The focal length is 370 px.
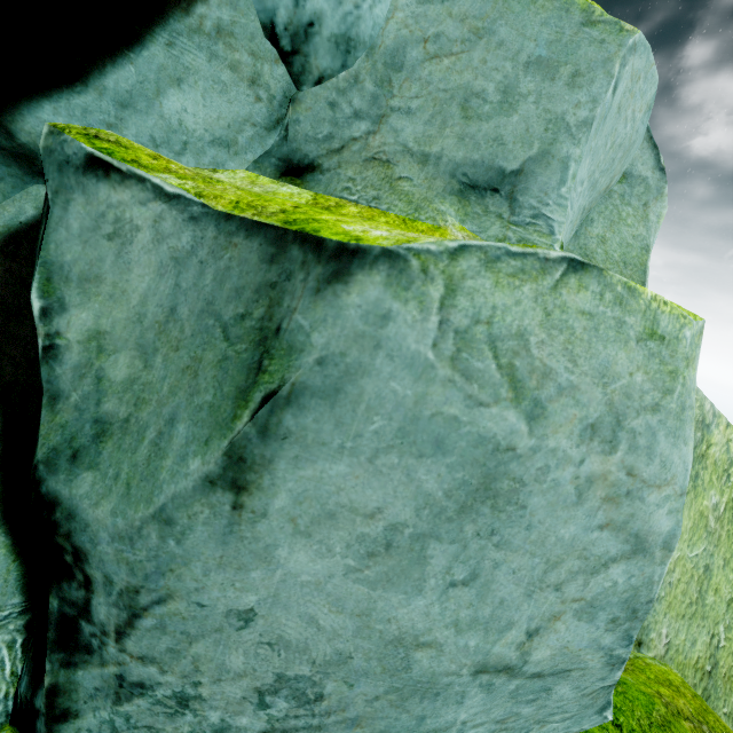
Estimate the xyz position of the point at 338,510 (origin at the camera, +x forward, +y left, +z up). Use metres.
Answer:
(0.83, 0.06, -0.33)

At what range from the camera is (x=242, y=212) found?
0.88 m

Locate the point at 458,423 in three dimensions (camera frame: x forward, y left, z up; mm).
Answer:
(799, -201, -124)

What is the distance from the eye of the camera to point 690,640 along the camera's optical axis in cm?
280

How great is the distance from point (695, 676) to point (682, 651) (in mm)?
177

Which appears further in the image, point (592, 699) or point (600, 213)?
point (600, 213)

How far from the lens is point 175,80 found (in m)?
1.20

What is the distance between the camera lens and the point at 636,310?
2.91ft

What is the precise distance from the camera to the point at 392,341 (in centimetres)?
76

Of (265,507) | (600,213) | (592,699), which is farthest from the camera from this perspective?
(600,213)

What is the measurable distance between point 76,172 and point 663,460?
159 centimetres

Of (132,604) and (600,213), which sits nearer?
(132,604)

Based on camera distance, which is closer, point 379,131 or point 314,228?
point 314,228

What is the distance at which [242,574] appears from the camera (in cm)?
87

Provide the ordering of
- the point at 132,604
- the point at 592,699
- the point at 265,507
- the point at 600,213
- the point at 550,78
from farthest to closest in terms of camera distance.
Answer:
the point at 600,213, the point at 550,78, the point at 592,699, the point at 132,604, the point at 265,507

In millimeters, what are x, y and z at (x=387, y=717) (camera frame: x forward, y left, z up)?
(1007, -58, -964)

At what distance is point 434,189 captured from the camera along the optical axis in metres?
1.37

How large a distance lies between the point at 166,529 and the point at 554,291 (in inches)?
41.1

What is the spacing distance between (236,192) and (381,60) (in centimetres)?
86

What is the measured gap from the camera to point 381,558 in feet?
2.84

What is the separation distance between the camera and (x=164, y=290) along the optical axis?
91 cm

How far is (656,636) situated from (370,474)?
349 cm

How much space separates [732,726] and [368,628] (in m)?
3.75
